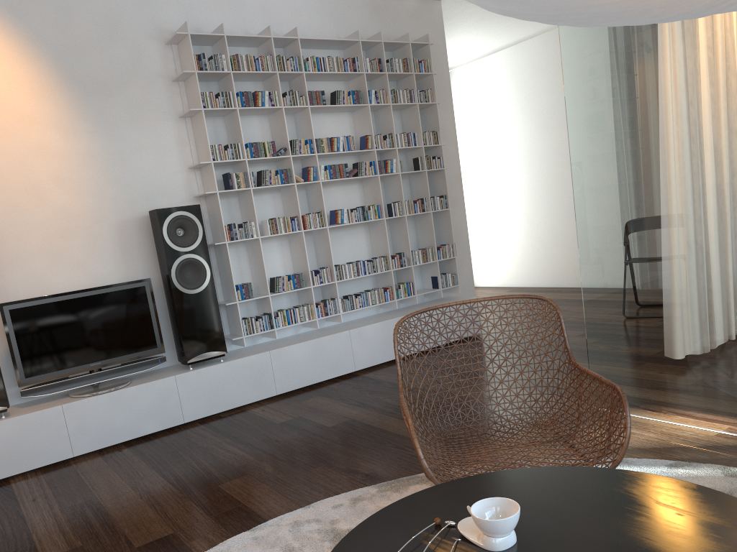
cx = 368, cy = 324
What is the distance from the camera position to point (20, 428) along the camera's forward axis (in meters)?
3.41

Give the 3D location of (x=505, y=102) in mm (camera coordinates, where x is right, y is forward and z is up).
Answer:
(1592, 7392, 2575)

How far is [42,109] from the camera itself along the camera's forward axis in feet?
12.1

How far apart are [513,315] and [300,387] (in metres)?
2.15

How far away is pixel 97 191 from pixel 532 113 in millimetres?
4997

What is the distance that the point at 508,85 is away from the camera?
24.0ft

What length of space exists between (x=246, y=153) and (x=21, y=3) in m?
1.48

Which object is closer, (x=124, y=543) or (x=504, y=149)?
(x=124, y=543)

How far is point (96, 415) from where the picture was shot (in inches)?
143

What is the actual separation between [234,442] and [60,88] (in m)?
2.32

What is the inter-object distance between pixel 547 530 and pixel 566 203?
20.7 feet

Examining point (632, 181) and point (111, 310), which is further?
point (111, 310)

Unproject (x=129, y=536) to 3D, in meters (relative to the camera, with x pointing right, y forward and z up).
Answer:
(-0.95, 2.52, -0.84)

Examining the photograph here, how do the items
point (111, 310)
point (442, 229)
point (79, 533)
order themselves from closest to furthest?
point (79, 533), point (111, 310), point (442, 229)

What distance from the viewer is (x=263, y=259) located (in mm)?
4299

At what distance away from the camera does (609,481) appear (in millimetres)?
1366

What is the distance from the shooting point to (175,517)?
2631mm

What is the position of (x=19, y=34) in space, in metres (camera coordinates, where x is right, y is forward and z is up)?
(-1.98, 3.61, 1.64)

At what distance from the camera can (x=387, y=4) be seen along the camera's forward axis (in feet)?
16.5

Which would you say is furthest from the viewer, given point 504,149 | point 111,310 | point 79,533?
point 504,149

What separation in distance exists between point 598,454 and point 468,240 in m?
3.76

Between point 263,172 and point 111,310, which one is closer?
point 111,310

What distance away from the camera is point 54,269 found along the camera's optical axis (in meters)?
3.78
